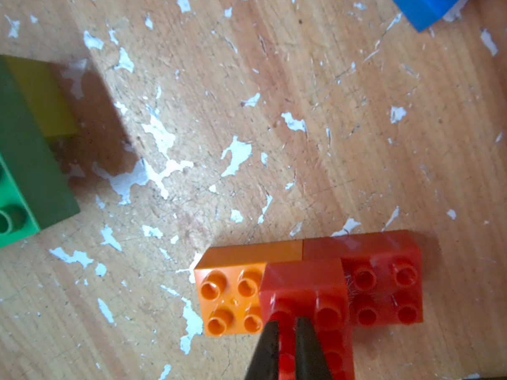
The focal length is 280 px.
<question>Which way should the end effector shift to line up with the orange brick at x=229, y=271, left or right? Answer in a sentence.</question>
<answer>The orange brick at x=229, y=271 is positioned to the gripper's left.</answer>
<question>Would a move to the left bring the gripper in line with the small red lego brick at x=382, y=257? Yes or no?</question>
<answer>No.</answer>
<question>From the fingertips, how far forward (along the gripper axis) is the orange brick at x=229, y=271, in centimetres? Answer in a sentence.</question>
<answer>Along where the gripper points, the separation between its tips and the orange brick at x=229, y=271 is 2.8 cm.</answer>
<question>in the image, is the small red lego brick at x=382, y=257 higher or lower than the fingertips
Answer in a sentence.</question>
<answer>The small red lego brick at x=382, y=257 is higher in the image.</answer>
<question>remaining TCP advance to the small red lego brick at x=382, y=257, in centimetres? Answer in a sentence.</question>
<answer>The axial distance from the jaws to the small red lego brick at x=382, y=257 is 2.7 cm.</answer>
